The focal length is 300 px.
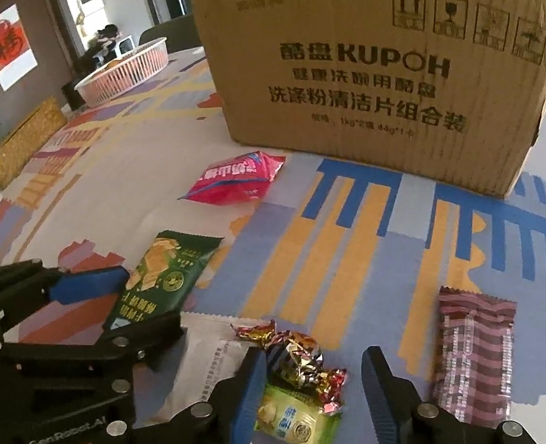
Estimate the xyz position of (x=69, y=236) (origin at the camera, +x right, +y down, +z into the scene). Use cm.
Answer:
(-20.7, 0.4, 24.8)

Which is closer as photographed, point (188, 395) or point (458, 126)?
point (188, 395)

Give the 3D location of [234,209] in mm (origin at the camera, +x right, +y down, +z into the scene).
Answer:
(-27, -9, 208)

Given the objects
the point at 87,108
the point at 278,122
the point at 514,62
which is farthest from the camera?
the point at 87,108

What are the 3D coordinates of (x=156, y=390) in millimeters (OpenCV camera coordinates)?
(-66, 86, 132)

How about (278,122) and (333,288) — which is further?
(278,122)

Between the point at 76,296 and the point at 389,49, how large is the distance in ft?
0.744

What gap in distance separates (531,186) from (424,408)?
0.710ft

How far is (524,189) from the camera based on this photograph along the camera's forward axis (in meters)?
0.169

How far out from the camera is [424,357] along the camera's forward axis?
115mm

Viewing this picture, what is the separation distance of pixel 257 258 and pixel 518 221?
179mm

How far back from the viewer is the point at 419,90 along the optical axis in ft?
0.476

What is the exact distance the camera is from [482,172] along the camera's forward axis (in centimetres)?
16.0

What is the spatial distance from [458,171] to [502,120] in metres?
0.053

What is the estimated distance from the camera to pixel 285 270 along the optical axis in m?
0.165

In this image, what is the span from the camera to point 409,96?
0.152 m

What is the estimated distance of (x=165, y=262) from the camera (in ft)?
0.576

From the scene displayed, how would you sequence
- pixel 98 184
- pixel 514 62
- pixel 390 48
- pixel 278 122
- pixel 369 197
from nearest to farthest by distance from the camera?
pixel 514 62, pixel 390 48, pixel 369 197, pixel 278 122, pixel 98 184

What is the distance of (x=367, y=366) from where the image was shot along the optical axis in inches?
3.63

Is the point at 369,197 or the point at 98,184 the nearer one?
the point at 369,197

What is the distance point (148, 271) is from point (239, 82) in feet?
0.483

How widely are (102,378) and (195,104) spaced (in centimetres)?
36.2

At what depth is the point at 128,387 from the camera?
86mm
